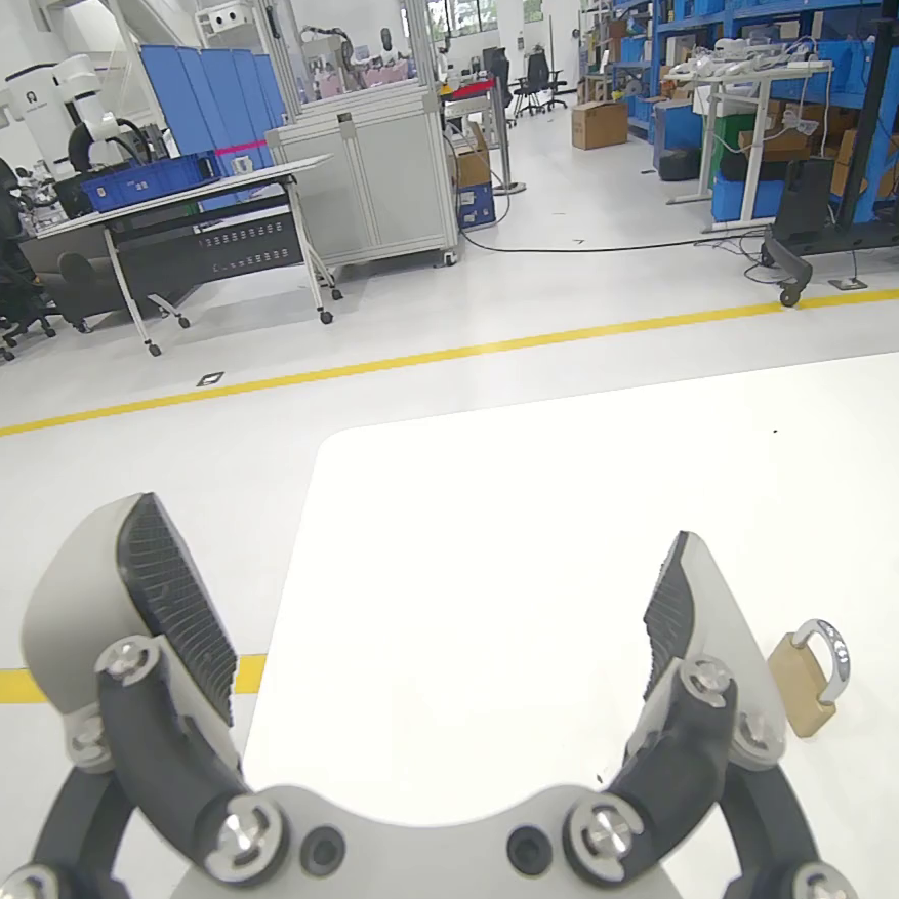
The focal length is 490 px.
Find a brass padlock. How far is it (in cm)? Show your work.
Location: (810, 694)
Edges: (797, 629), (830, 717)
Size in the image = √((830 − 797)² + (717 − 629)²) = 94 px
Physical size ≈ 4.6 cm
Depth = focal length × physical size / size in the image = 490 × 4.6 / 94 = 24.0 cm
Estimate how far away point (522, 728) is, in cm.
27.7
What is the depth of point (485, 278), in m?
2.679
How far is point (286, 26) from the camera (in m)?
2.361
